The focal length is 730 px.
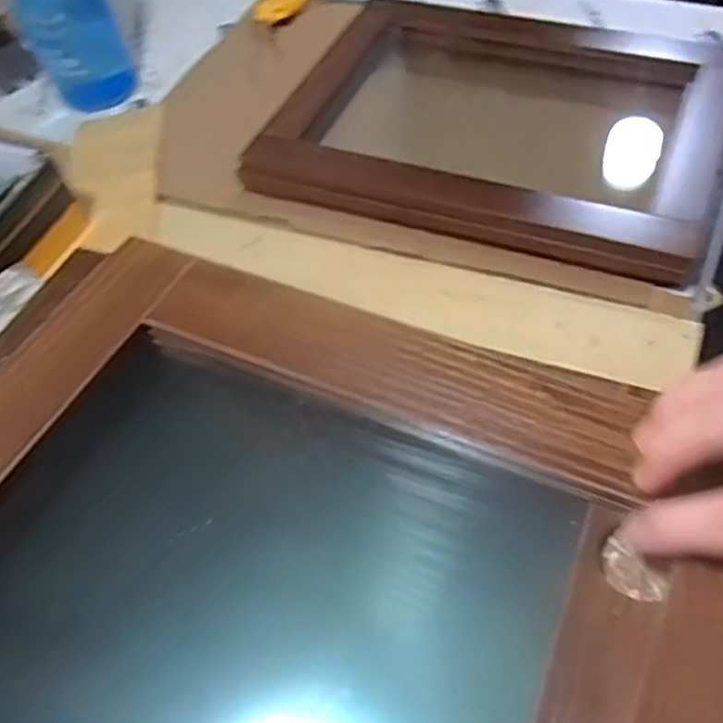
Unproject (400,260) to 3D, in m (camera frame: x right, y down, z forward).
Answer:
(0.041, -0.101, 0.731)

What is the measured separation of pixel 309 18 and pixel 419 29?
185 millimetres

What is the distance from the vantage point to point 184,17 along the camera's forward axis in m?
1.15

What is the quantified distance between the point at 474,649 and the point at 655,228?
19.94 inches

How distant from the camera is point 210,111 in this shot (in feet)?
3.03

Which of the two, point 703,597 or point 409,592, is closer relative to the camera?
point 703,597

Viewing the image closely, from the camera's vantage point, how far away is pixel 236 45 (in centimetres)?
99.6

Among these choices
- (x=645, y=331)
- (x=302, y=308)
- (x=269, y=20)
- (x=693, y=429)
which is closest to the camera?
(x=693, y=429)

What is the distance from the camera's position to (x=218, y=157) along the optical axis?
2.872 ft

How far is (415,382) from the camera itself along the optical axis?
314mm

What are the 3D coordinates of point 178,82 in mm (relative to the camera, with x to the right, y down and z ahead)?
(-236, -364, 993)

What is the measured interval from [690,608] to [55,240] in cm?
74.3

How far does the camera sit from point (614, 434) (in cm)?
28.3

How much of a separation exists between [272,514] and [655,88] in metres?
0.67

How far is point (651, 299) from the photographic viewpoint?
67.0cm

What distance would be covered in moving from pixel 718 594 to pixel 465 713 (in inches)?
25.63

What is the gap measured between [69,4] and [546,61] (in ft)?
1.87

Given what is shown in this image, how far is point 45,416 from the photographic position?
0.34 m

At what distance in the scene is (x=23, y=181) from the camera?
0.74 meters

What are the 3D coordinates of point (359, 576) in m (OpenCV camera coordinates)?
(-0.001, 0.248, 0.836)

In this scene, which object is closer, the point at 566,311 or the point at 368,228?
the point at 566,311

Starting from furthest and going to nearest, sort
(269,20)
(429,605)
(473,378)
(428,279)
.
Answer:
1. (269,20)
2. (429,605)
3. (428,279)
4. (473,378)

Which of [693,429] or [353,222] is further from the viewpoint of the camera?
[353,222]
